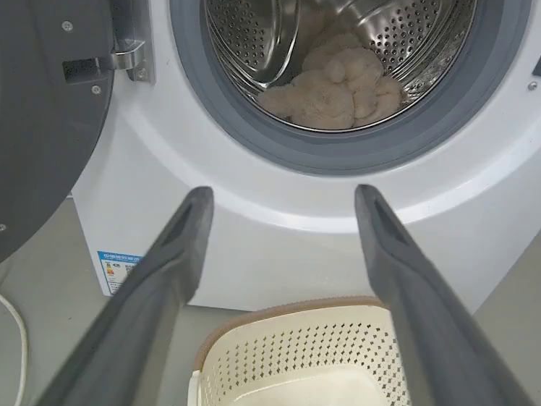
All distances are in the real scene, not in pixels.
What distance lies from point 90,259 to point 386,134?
575mm

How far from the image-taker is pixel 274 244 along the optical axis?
0.490 meters

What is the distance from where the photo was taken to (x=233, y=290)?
0.566 meters

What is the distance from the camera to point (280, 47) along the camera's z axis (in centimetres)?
69.7

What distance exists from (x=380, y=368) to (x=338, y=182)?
11.86 inches

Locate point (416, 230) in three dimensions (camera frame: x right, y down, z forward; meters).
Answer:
(0.189, 0.036, 0.450)

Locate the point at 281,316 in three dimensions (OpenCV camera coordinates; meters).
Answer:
(0.014, 0.147, 0.472)

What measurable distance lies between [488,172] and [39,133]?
18.25 inches

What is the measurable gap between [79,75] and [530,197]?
1.640 feet

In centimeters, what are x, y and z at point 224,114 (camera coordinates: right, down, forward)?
(-5.2, -9.8, 39.1)

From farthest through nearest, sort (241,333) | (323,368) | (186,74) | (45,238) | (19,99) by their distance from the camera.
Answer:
(45,238) → (323,368) → (241,333) → (186,74) → (19,99)

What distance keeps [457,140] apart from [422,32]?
15.56 inches

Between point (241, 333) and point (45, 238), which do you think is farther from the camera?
point (45, 238)

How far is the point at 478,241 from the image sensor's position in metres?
0.458

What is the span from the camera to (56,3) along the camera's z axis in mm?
258

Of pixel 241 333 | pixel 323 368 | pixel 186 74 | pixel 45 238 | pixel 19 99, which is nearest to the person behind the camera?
pixel 19 99

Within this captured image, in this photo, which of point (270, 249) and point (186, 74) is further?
point (270, 249)

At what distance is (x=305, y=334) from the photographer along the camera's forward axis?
20.12 inches

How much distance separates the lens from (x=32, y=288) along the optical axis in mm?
638

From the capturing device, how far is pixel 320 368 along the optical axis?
55.8 centimetres

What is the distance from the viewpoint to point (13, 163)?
30.5cm

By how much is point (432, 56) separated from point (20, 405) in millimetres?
888

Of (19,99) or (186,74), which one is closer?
(19,99)
